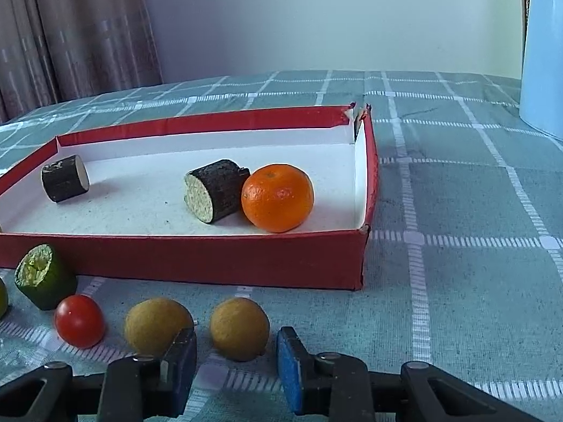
Input: Which should a helper touch first if told to work through the objects from right to left in this photo, the small longan-like fruit seen at x=238, y=322 or the red cherry tomato seen at x=78, y=320?
Output: the small longan-like fruit
Input: Does `assert z(the small longan-like fruit seen at x=238, y=322) <= z(the tall blue jug)` pass, with z the distance along the camera's optical axis?
Output: yes
Input: If one sentence says the tall blue jug is not left of centre and another says the tall blue jug is not right of centre, which sentence is wrong, the first or the second?
Output: the second
Input: Suppose scene points in front of the lens get negative z values. Which object's z is the maximum of the two, the tall blue jug or the red cherry tomato seen at x=78, y=320?
Output: the red cherry tomato
Input: From the camera's angle, does the red cherry tomato seen at x=78, y=320 head right if it's pushed away from the bright orange mandarin seen at x=277, y=199?
Output: no
Input: If you cut the photo vertically between the bright orange mandarin seen at x=277, y=199 and the tall blue jug, would the tall blue jug be on the right-hand piece?
Output: yes
